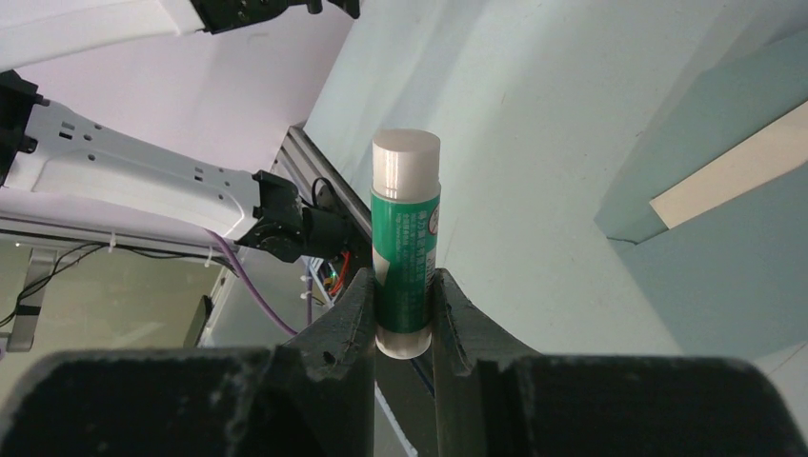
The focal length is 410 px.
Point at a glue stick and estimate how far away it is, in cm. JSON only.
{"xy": [405, 205], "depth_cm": 10.8}
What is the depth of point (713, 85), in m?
0.275
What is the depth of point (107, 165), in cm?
34.1
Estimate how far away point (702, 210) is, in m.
0.265
